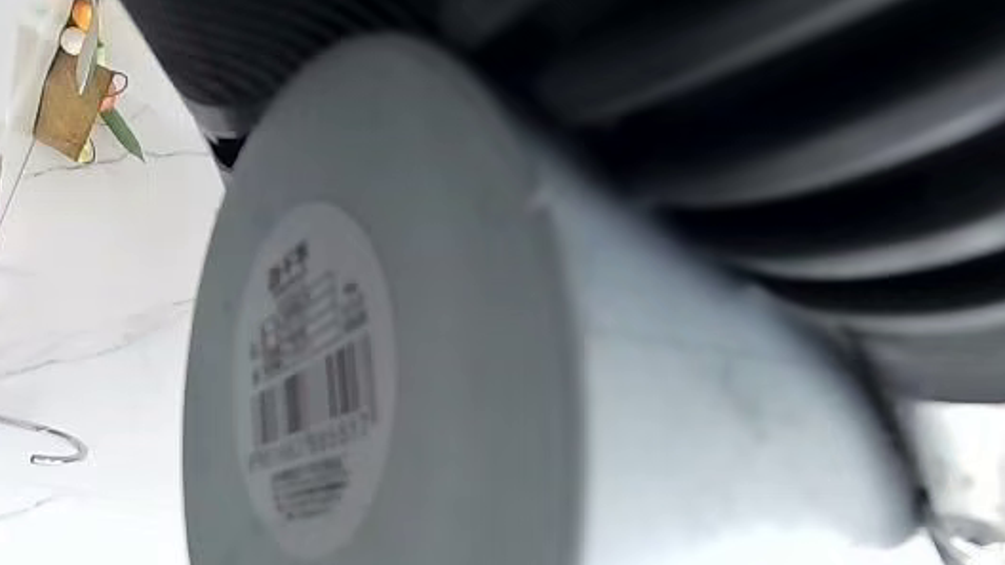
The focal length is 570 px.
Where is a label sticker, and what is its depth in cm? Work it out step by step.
Location: (316, 333)
Endpoints: (315, 204), (315, 556)
Span in pixels = 556 - 204 = 352 px
Actual span: about 4.5 cm
Distance = focal length * actual span / span in pixels = 570 * 4.5 / 352 = 7.3 cm
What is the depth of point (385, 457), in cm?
6.5
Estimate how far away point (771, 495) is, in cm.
6.0
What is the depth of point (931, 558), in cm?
8.3
